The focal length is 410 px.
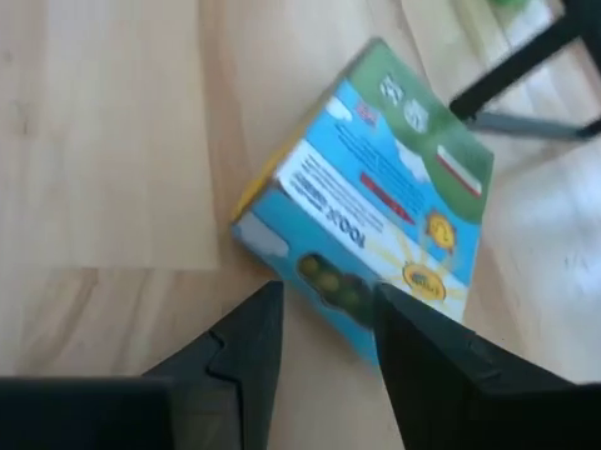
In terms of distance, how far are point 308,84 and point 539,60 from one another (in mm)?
122

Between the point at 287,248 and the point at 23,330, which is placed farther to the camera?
the point at 287,248

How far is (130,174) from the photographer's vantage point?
96 mm

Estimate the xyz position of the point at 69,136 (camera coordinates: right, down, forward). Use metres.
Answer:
(-0.052, -0.020, 0.091)

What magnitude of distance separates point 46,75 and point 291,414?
0.099 metres

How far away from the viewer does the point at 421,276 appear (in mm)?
111

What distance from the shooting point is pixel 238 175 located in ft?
0.378

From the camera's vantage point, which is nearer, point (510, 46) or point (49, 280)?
point (49, 280)

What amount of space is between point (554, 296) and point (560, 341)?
2.4cm

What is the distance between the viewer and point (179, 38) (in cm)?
12.1

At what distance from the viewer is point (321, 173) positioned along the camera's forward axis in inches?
4.04

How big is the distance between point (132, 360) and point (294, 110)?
0.094 meters

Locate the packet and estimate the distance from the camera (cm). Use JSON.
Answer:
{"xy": [364, 213], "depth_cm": 10.7}

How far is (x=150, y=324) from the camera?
0.284ft

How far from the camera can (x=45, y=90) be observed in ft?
0.300

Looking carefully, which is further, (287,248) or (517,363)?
(287,248)

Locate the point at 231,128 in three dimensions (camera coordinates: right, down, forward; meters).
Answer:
(-0.021, -0.029, 0.120)

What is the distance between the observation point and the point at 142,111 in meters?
0.105
